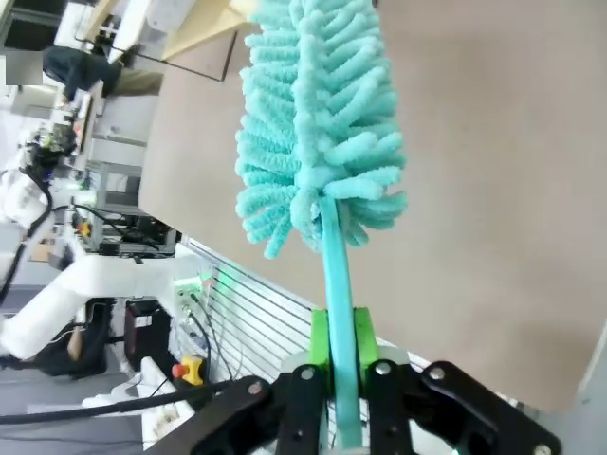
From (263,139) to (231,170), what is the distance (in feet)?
1.760

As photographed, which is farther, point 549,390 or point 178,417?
point 178,417

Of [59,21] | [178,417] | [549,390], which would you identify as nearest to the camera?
[549,390]

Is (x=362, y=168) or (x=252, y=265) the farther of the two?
(x=252, y=265)

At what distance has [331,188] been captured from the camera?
14.4cm

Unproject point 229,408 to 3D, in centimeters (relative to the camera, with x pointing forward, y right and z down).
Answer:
(9.1, -1.9, 5.0)

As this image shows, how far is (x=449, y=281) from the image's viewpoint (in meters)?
0.369

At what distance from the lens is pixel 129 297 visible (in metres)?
0.845

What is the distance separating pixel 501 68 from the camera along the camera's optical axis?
1.046 feet

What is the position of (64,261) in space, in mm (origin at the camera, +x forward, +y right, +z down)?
(2655, -2109, 220)

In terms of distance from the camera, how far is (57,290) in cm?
71.8

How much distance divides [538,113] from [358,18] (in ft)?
0.901

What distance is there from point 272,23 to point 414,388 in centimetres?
18.5

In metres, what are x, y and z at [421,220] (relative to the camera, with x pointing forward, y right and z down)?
(0.398, 0.151, -0.020)

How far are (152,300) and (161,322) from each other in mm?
173

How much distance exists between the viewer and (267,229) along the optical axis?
167 mm

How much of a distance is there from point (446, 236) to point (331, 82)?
28.5 cm

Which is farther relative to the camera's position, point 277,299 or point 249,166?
point 277,299

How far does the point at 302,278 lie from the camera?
53.4cm

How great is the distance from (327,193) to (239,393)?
8.8 centimetres

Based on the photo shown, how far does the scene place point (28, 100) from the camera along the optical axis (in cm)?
403.5

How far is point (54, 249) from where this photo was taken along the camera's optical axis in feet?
9.143

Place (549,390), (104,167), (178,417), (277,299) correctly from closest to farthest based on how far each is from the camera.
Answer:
(549,390), (277,299), (178,417), (104,167)
